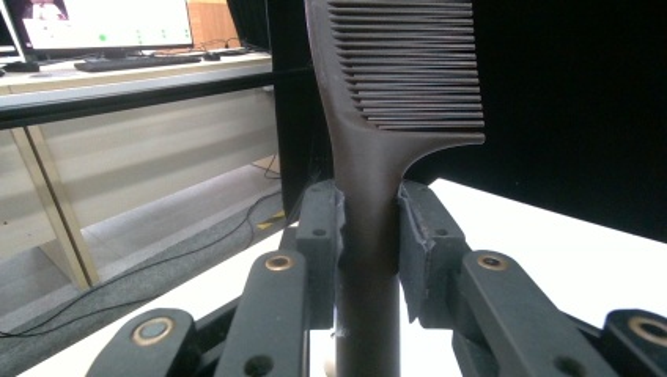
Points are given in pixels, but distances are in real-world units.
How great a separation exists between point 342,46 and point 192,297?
0.33 m

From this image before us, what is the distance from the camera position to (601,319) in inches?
11.57

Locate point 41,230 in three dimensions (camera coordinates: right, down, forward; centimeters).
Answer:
(-92.8, 13.2, 107.6)

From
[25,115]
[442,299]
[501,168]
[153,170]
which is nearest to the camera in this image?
[442,299]

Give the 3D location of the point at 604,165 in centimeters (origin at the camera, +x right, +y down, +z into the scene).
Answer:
(54.9, -4.7, 68.6)

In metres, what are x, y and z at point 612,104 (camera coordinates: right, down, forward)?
(0.537, -0.163, 0.652)

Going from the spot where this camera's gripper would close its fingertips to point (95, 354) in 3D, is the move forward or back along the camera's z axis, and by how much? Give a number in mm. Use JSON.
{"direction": "forward", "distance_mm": 170}

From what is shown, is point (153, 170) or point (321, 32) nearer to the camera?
point (321, 32)

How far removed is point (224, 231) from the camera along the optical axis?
5.275 feet

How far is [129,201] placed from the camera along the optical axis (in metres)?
1.28

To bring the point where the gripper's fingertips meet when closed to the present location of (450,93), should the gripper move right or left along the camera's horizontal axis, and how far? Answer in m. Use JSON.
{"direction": "right", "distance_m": 0.021}

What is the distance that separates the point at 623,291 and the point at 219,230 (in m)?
1.53

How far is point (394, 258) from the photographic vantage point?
0.09 metres

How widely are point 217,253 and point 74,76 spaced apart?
81.1 cm

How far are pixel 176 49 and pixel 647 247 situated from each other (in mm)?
1666

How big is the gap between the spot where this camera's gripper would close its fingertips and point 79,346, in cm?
31.5

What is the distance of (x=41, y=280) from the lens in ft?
4.18

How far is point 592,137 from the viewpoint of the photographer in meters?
0.69

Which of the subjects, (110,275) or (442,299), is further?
(110,275)

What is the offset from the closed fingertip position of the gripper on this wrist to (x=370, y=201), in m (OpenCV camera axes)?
(-0.001, -0.004, -0.030)

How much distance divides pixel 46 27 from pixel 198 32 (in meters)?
0.69

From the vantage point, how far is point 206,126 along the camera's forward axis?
1.42 metres

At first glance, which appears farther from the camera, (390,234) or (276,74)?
(276,74)

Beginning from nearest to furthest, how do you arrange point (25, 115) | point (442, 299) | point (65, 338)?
point (442, 299)
point (25, 115)
point (65, 338)

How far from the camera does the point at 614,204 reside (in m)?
0.69

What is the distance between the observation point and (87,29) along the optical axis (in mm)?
1233
